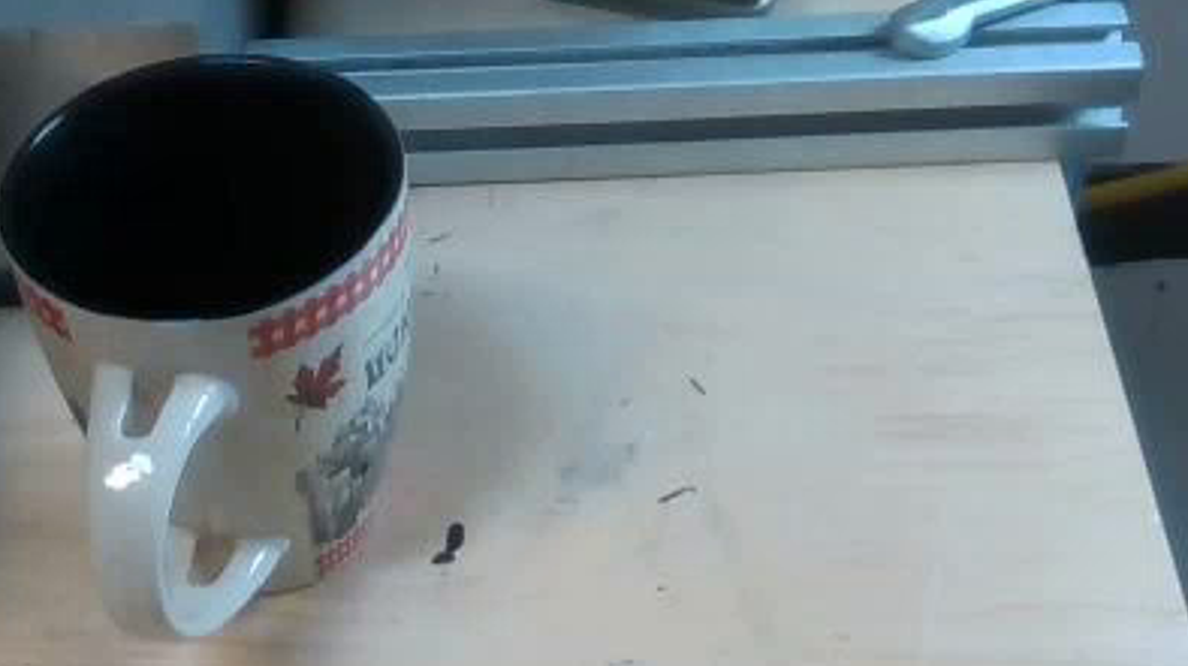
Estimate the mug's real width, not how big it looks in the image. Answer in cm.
7.3

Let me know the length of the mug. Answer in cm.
11.9

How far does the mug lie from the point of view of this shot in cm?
41.5

